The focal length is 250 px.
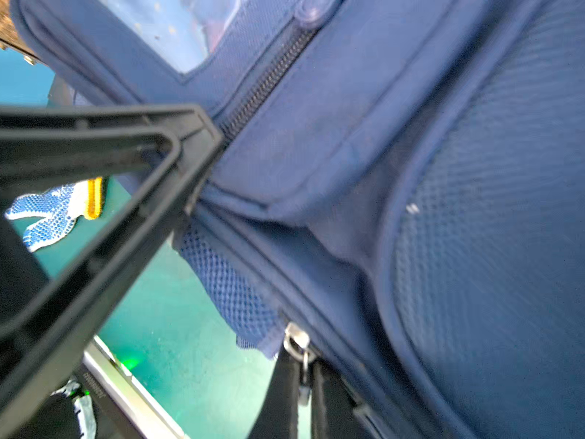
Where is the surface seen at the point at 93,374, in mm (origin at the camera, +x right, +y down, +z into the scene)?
(-187, 135, 233)

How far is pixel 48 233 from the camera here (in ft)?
0.974

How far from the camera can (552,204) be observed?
0.178ft

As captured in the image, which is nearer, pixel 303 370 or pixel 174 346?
pixel 303 370

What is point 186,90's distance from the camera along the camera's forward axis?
0.088 m

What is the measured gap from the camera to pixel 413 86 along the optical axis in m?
0.060

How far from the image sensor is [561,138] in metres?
0.052

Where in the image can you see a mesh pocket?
[228, 289]

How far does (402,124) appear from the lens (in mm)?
63

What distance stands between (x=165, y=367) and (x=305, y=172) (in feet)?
0.698

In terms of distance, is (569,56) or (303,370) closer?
(569,56)

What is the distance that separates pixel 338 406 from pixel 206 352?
0.507 ft

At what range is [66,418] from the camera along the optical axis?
0.209m

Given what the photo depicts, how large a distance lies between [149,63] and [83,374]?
0.923 ft

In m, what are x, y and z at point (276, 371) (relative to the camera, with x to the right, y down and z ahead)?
(-0.005, 0.043, 0.075)

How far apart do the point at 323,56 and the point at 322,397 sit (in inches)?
3.62

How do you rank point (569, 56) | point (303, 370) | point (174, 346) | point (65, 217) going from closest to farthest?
point (569, 56) < point (303, 370) < point (174, 346) < point (65, 217)

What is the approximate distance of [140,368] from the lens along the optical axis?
8.42 inches
